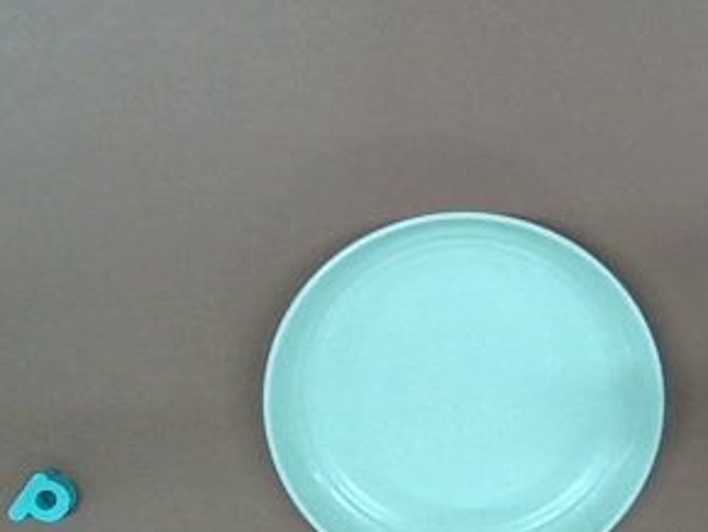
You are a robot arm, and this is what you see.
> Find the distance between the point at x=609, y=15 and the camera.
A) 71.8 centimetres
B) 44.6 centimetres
B
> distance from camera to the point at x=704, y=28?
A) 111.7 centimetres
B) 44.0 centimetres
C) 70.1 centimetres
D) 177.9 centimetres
B
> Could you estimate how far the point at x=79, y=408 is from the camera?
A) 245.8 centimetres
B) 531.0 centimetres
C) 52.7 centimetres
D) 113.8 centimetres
C
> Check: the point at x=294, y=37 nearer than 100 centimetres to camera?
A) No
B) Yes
B
